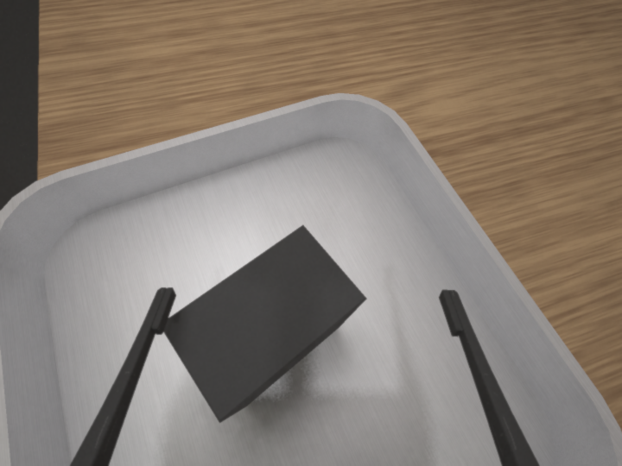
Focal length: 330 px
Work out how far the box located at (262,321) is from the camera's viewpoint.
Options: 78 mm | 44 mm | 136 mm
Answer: 136 mm
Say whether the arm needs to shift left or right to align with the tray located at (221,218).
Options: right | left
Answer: left
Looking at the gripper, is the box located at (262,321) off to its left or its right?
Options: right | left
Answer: left
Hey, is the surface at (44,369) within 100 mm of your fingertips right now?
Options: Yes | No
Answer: No
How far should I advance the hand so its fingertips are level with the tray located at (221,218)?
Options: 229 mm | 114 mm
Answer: 114 mm
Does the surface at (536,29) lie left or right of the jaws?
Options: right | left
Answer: right
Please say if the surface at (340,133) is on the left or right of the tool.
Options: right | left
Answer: right
